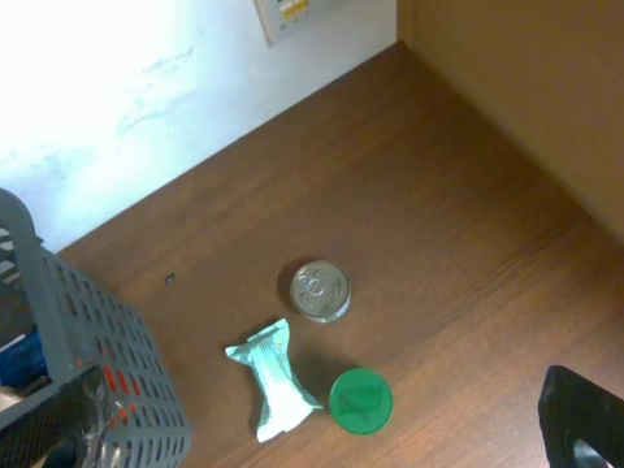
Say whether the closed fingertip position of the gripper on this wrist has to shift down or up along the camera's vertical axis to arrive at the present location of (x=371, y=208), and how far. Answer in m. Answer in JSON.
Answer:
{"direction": "up", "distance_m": 0.071}

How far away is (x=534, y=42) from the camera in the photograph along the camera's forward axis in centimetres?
47.9

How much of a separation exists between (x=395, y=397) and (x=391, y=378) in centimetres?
2.1

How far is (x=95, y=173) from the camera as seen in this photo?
58.4 centimetres

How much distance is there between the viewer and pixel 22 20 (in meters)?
0.398

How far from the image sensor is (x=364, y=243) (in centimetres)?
58.6

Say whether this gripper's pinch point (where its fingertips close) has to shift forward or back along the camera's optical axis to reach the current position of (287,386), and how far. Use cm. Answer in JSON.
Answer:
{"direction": "forward", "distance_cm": 39.2}

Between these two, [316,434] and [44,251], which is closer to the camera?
[44,251]

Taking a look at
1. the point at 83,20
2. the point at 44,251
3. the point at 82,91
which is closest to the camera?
the point at 44,251

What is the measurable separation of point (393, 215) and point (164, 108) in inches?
13.47

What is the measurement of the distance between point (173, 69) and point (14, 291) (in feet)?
1.029

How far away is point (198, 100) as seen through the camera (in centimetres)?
58.5

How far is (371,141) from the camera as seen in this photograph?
650 millimetres

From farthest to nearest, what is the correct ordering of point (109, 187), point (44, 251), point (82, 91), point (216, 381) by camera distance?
point (109, 187) → point (216, 381) → point (82, 91) → point (44, 251)

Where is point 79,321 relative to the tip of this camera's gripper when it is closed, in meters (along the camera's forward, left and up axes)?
(0.249, 0.189, -0.036)

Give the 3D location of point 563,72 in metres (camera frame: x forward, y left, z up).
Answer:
(0.467, -0.288, 0.185)

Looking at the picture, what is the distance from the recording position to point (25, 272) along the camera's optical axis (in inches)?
12.67

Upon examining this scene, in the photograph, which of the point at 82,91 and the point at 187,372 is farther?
the point at 187,372

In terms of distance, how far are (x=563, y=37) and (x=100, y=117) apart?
21.33 inches

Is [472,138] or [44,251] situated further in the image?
[472,138]

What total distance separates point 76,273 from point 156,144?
253 millimetres

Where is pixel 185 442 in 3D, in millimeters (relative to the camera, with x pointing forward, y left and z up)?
(487, 145, -239)

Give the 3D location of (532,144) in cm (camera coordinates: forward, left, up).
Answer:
(58.0, -31.1, 12.6)

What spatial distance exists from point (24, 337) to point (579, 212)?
0.717 m

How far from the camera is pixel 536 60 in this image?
1.616ft

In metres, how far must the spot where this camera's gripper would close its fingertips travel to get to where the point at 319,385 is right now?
0.455

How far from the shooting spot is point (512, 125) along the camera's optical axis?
0.593 metres
